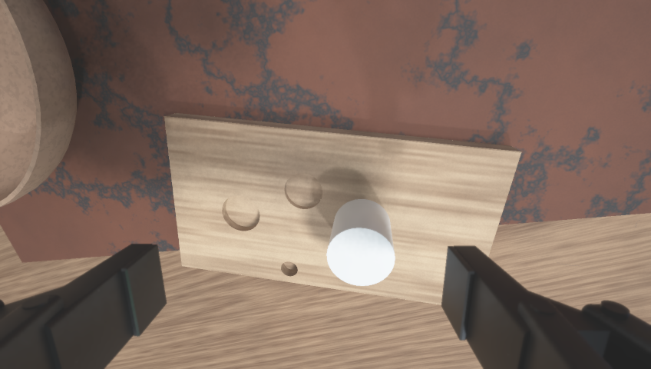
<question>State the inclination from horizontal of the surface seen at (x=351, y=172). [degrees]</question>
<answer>0 deg</answer>
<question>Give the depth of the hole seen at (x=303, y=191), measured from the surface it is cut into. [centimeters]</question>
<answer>0.3 centimetres</answer>
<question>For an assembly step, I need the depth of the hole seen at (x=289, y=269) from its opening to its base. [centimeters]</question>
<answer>0.7 centimetres</answer>
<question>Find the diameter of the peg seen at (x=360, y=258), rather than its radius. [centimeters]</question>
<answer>3.1 centimetres</answer>
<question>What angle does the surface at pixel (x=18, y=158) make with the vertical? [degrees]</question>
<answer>53 deg</answer>
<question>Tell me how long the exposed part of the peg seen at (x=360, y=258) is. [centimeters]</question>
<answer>3.2 centimetres</answer>
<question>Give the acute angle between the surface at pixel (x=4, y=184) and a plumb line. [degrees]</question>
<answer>33 deg</answer>
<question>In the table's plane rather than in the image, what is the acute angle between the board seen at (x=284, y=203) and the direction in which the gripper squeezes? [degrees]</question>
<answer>5 deg</answer>
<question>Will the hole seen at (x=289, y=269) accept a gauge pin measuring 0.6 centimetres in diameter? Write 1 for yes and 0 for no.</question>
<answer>1</answer>
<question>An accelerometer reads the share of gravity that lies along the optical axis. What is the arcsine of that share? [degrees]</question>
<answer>68 deg</answer>
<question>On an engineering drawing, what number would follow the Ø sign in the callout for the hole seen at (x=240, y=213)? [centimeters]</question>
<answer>2.3 centimetres</answer>
